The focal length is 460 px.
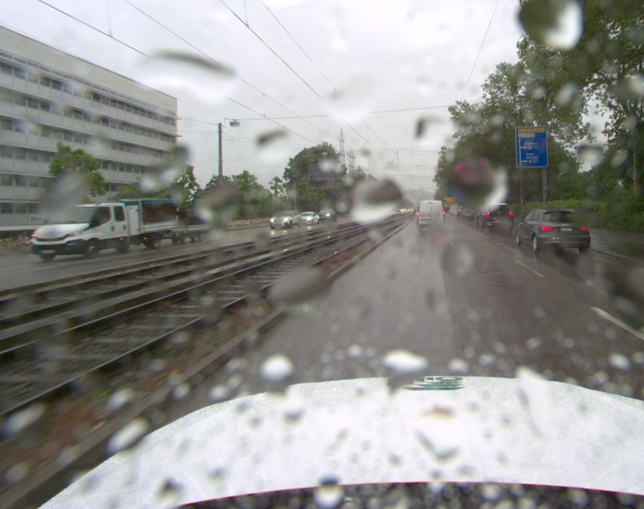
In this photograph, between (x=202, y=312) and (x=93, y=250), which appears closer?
(x=202, y=312)

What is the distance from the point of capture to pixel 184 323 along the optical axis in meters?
7.71

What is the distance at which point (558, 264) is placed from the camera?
12.4 meters

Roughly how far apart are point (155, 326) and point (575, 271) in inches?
430

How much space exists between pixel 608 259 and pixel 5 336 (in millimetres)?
12539

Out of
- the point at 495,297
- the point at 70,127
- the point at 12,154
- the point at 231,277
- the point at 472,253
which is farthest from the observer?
the point at 70,127

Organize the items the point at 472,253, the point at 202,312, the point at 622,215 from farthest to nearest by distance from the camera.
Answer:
the point at 622,215, the point at 472,253, the point at 202,312

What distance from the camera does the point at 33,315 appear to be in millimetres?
8572

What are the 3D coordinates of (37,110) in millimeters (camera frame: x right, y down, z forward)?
(-36532, -19356, 68587)

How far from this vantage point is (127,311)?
8.99m

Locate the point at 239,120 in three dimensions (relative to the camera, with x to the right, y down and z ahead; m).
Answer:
(-5.60, -9.49, 34.05)

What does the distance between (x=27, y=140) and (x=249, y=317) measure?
72.4 m

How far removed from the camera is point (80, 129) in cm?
7540

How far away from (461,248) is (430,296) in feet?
27.2

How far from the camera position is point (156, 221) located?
24.3 m

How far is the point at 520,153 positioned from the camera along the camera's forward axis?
35673mm

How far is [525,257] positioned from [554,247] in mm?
955

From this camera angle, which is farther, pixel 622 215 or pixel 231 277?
pixel 622 215

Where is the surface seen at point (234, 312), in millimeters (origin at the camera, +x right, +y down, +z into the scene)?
(-1294, 870, 7959)

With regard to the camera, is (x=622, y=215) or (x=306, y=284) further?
(x=622, y=215)

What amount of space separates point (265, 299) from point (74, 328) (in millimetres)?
2679

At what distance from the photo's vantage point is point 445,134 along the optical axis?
123 ft

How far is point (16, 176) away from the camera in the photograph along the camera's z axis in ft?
216
